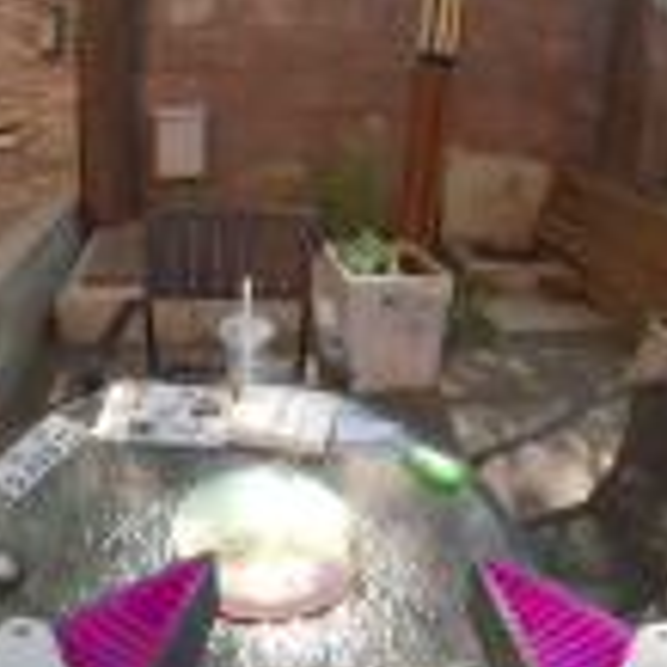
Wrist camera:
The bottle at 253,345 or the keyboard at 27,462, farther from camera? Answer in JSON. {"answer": "bottle"}
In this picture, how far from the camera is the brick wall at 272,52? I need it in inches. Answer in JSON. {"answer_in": 124.2}
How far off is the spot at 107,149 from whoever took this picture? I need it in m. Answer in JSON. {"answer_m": 2.935}
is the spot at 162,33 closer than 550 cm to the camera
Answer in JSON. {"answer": true}
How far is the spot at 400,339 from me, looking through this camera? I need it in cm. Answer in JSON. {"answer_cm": 216.1}
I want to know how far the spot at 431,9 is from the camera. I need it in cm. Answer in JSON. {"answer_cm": 204.5}
